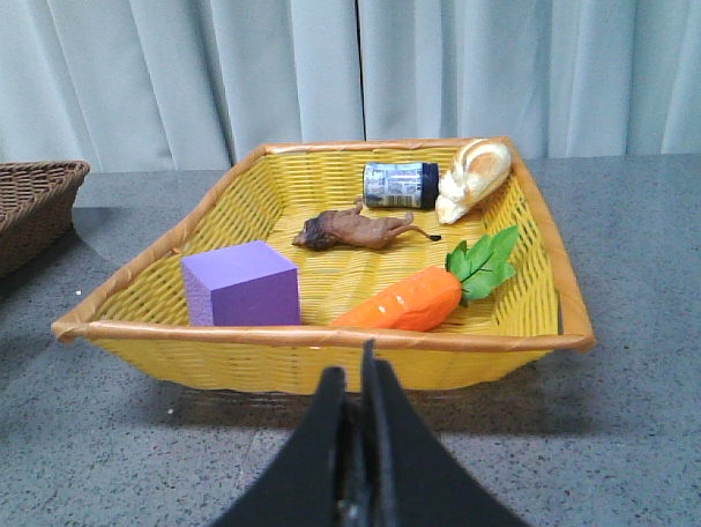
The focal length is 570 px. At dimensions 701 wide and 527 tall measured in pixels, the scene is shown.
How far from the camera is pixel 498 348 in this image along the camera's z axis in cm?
28.8

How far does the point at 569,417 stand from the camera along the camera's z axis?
0.338 meters

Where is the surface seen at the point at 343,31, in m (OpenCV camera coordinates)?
(-0.009, -0.284, 0.694)

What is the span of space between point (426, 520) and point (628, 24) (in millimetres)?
741

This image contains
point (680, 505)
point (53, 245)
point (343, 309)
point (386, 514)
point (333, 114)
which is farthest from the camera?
point (333, 114)

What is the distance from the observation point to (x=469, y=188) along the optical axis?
0.506 meters

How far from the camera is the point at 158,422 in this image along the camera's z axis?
361 millimetres

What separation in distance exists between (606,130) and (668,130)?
7.5 cm

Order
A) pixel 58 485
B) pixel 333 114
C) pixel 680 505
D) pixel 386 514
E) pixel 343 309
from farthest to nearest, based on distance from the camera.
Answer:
pixel 333 114 → pixel 343 309 → pixel 58 485 → pixel 680 505 → pixel 386 514

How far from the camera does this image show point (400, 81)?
726 millimetres

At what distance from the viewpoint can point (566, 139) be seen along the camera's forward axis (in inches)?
29.13

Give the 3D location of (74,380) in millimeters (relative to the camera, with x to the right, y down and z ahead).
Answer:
(-195, 83, 405)

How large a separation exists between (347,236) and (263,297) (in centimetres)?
19.6

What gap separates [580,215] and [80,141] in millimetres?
685

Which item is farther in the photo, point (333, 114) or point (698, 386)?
point (333, 114)

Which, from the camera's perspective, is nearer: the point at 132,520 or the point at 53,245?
the point at 132,520

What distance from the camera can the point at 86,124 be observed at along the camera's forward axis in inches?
31.84

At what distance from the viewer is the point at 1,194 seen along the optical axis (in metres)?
0.662

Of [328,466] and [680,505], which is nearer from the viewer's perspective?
[328,466]

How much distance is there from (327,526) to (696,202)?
0.651 metres

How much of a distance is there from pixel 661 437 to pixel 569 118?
0.503m

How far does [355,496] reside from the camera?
0.322 feet

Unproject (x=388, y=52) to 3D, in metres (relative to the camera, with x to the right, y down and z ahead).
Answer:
(0.047, -0.262, 0.705)
